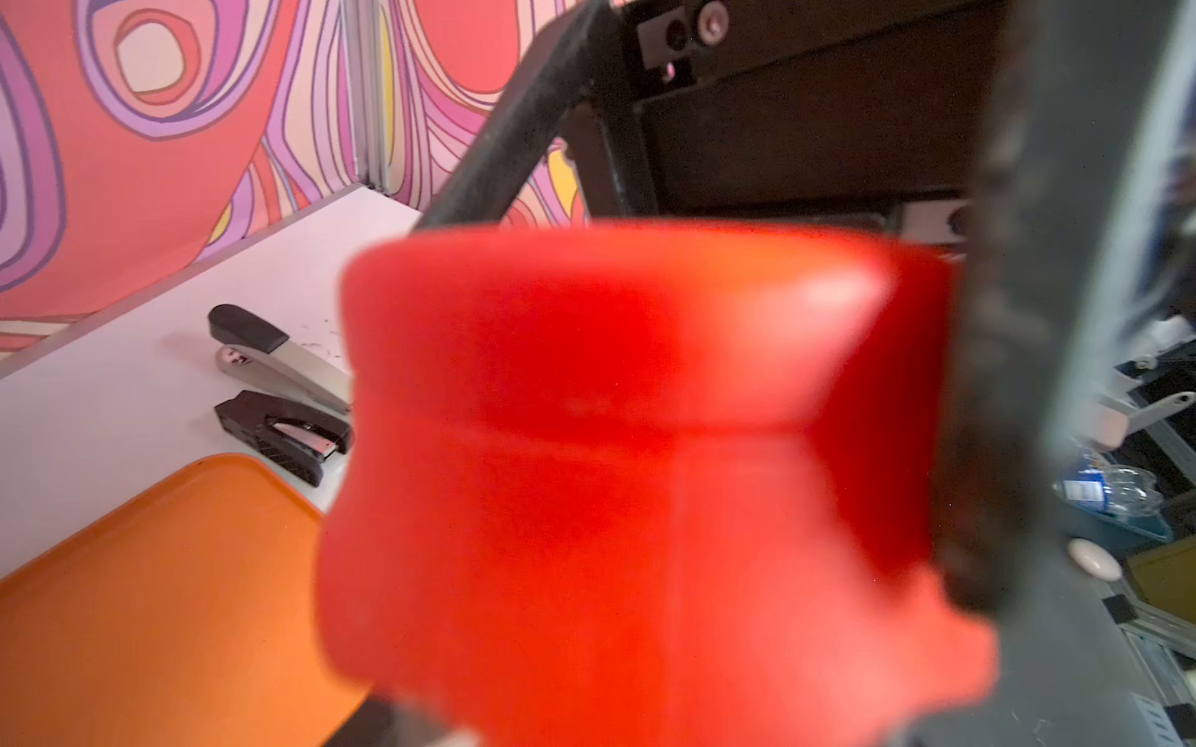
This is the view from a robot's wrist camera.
<question>Find the stapler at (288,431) in the camera frame (x right, y down, z forward) and report its coordinates in cm.</question>
<answer>(-27.4, 5.3, 36.7)</answer>
